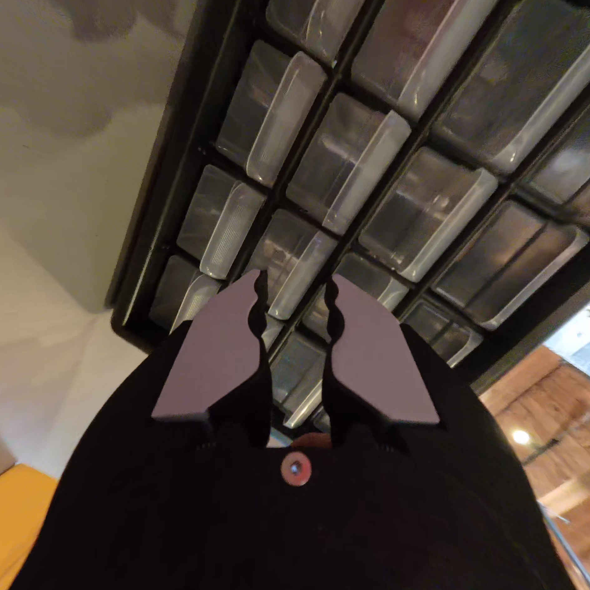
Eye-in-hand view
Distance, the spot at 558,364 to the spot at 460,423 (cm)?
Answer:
Roughly 372.8 cm in a straight line.
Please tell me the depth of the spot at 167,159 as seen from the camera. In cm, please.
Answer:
Looks like 13.1 cm.
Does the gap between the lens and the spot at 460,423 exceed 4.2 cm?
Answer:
Yes.
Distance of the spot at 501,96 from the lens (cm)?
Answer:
The camera is 10.6 cm from the spot at 501,96.
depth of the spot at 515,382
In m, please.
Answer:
Approximately 2.739 m.
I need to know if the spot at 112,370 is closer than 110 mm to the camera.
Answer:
No.
